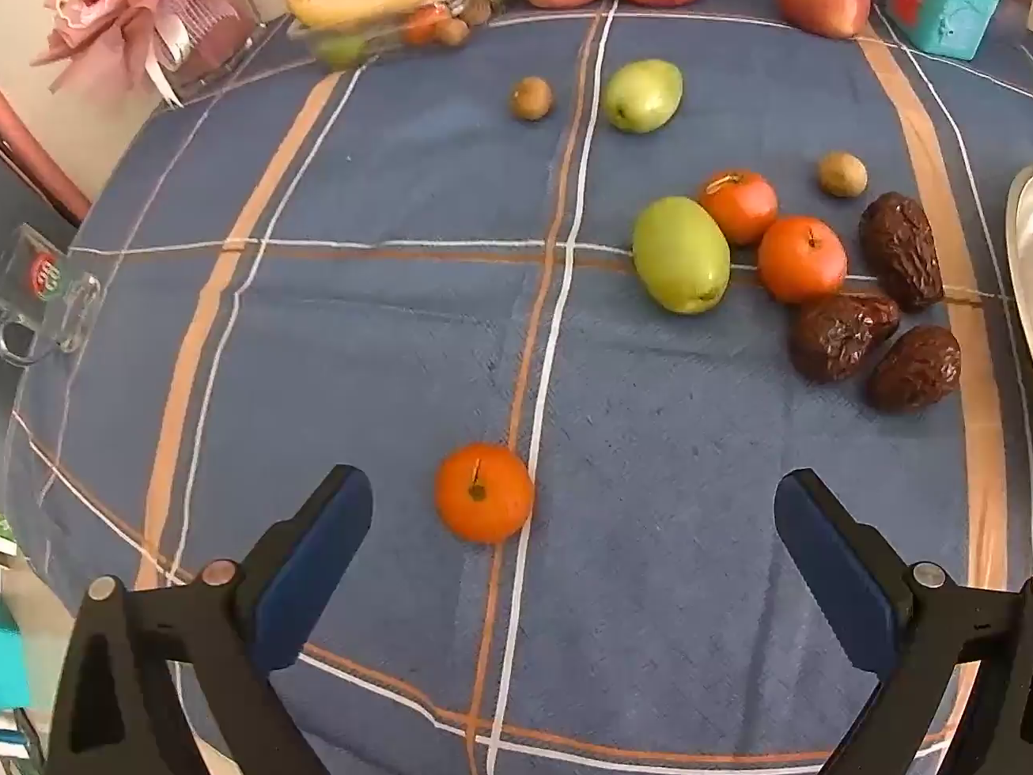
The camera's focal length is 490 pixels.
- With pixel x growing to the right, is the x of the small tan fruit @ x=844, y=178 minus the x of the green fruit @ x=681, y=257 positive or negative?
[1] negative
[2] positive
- [2]
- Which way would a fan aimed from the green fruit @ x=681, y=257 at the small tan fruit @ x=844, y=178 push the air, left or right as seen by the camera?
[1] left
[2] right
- [2]
